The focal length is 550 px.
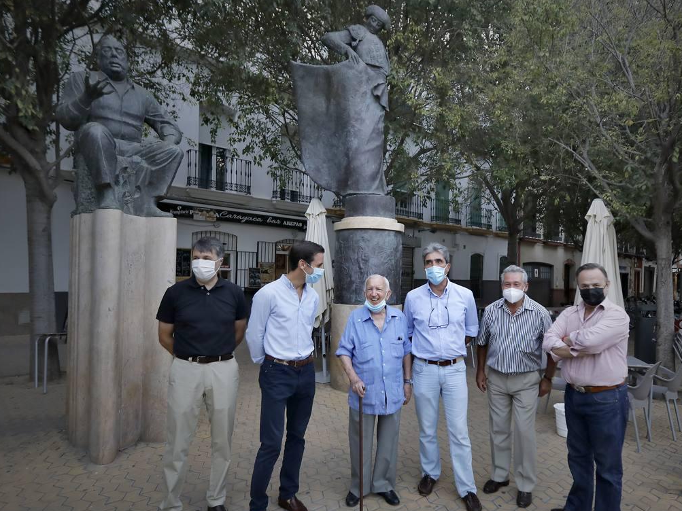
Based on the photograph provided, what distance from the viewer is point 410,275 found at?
23274 millimetres

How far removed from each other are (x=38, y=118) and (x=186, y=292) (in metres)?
6.55

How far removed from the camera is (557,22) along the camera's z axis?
8.29m

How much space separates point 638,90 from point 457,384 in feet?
19.8

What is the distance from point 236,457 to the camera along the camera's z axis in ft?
16.5

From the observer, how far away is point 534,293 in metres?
29.0

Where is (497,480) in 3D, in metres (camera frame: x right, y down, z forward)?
(1.20, 1.73, 4.09)

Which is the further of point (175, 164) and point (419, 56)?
point (419, 56)

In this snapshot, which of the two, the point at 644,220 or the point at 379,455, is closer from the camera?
the point at 379,455

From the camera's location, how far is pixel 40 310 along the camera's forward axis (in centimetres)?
882

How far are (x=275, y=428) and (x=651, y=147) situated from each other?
7.12 meters

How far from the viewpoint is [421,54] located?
454 inches

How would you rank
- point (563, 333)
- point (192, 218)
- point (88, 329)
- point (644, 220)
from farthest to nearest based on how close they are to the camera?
point (192, 218), point (644, 220), point (88, 329), point (563, 333)

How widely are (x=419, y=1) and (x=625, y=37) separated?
3964mm

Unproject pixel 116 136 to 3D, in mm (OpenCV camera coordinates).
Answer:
(-2082, -1107, 5427)

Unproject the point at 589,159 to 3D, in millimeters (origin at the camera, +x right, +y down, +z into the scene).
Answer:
(4017, -1555, 8583)

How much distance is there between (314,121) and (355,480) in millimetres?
5450

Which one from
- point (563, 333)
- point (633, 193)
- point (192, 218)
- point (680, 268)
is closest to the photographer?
point (563, 333)

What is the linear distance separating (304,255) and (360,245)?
382 centimetres

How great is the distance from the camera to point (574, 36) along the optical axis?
28.2ft

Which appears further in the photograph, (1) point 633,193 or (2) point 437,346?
(1) point 633,193

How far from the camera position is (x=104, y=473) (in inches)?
181

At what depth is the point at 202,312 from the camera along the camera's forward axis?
364 centimetres
